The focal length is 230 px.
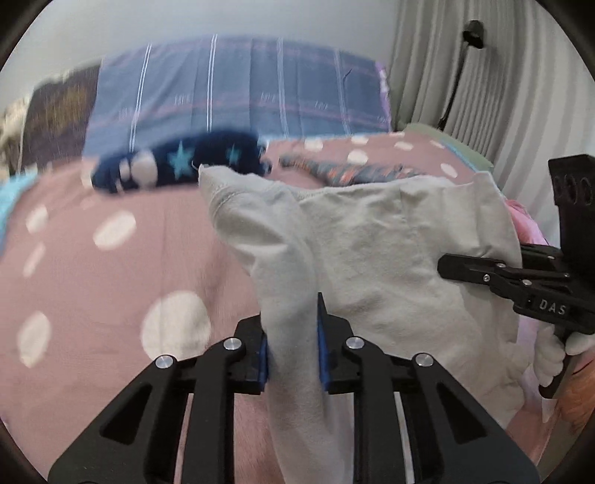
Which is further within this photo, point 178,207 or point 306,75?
point 306,75

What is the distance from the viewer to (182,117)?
0.696m

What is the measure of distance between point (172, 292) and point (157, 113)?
0.828m

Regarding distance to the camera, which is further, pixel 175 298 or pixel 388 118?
pixel 388 118

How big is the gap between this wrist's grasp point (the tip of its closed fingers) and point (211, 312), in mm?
89

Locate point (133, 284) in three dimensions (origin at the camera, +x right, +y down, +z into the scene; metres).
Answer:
(-0.163, 0.043, 0.187)

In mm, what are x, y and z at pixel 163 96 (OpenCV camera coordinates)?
(-520, -574, 655)

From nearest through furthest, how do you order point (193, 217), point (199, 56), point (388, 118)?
1. point (193, 217)
2. point (199, 56)
3. point (388, 118)

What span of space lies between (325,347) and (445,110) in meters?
1.446

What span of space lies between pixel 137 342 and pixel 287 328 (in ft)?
0.489

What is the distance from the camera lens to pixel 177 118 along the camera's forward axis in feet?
2.265

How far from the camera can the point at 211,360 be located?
2.56 inches

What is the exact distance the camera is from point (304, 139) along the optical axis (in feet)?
2.589

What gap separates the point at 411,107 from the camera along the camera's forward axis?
114.9 centimetres

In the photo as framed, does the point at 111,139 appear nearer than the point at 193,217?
No

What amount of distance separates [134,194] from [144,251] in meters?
0.173

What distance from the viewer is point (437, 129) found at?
1.032 m

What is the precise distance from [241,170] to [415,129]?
1.114m

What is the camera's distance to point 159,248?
0.228m

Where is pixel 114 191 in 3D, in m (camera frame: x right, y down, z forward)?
(-0.352, -0.099, 0.336)

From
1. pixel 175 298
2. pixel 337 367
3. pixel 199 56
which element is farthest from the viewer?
pixel 199 56

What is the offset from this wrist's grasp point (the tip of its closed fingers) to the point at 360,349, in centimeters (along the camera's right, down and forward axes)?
(2.3, 0.3, -5.9)

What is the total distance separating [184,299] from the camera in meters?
0.184

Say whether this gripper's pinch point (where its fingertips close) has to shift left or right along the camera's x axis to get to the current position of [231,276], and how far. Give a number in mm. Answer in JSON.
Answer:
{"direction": "left", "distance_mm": 60}

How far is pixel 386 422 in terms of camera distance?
0.130ft

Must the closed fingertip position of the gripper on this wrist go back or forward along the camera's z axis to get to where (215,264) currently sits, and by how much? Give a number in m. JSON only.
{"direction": "forward", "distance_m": 0.089}

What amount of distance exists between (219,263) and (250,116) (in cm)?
76.2
